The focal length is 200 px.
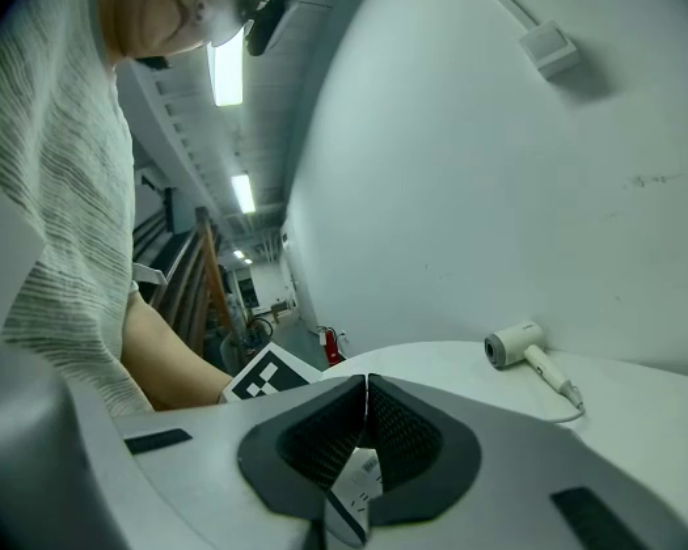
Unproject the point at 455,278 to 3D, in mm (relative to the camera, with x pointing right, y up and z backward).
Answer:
(314, -10, -503)

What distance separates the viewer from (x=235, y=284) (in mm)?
3844

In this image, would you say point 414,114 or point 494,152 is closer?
point 494,152

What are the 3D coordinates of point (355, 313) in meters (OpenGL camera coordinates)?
(0.077, -0.261, -1.310)

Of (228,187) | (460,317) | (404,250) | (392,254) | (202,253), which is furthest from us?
(228,187)

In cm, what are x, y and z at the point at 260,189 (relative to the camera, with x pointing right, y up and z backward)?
(-129.6, 129.4, -279.0)

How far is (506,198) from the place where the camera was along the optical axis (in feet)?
1.033

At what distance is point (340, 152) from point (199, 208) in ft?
7.576

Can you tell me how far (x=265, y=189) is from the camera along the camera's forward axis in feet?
9.324

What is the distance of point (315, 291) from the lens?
7.740 feet

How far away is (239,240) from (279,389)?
13.360 ft

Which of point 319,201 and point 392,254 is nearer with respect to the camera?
point 392,254

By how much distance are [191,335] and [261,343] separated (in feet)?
5.961

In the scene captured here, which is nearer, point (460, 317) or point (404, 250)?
point (460, 317)

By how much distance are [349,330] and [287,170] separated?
208.5 centimetres

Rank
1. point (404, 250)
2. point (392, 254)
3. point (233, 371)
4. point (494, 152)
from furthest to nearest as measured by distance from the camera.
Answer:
1. point (233, 371)
2. point (392, 254)
3. point (404, 250)
4. point (494, 152)

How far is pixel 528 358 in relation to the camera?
0.871 ft

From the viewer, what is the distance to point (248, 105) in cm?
131.2

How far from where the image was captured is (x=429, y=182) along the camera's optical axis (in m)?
0.503

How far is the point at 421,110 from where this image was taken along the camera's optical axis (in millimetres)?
437

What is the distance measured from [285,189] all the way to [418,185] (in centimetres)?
270.6

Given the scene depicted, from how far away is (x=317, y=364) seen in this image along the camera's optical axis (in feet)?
6.712

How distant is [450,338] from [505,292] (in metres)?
0.262
